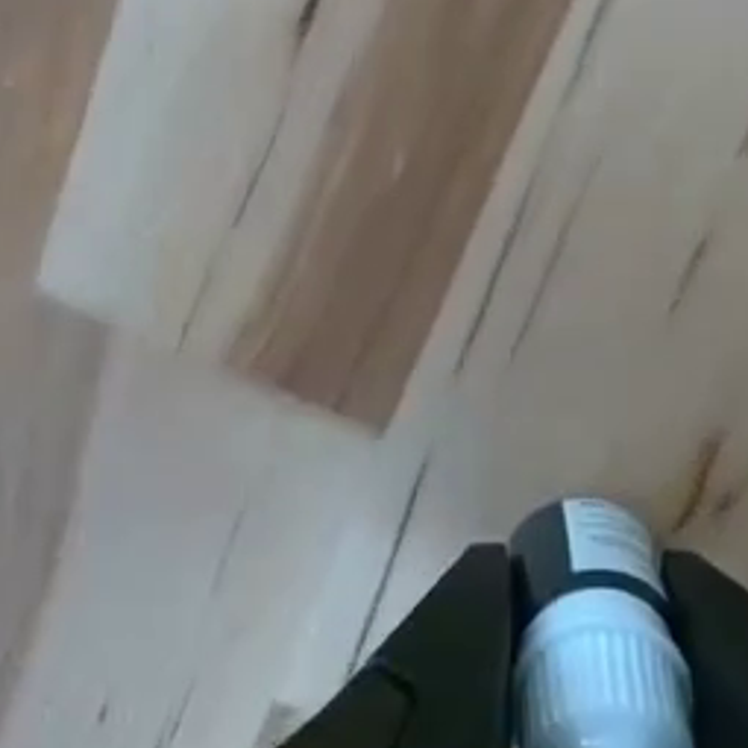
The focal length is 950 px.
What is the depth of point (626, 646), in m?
0.085
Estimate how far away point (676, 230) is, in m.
0.107
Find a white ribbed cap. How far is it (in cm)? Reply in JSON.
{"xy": [605, 737], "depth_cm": 7.8}
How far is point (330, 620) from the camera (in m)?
0.121
